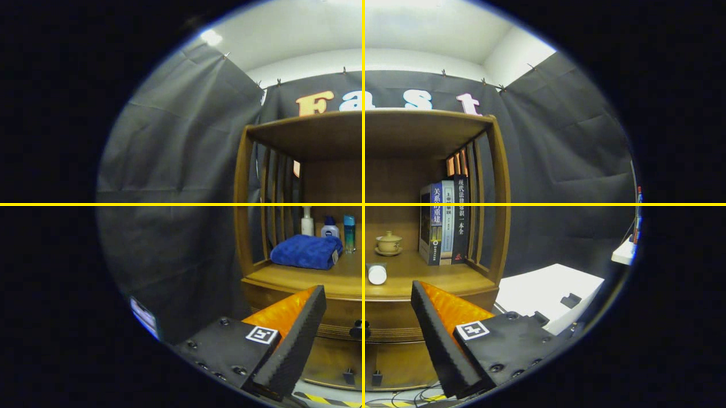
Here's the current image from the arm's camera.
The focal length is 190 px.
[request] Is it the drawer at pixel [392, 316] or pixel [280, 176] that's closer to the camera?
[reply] drawer at pixel [392, 316]
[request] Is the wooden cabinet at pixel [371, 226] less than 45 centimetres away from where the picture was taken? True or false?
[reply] false
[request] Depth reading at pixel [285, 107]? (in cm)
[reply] 128.5
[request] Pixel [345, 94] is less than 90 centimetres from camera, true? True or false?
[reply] false
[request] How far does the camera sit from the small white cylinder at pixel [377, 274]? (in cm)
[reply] 38.7
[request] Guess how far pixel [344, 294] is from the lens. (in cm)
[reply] 33.5
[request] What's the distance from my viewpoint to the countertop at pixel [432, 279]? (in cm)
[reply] 38.7
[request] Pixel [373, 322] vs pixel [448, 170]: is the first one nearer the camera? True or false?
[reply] true
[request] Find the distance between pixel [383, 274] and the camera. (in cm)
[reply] 38.8
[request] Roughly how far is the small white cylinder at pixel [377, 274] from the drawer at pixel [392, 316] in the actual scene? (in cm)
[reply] 11.4
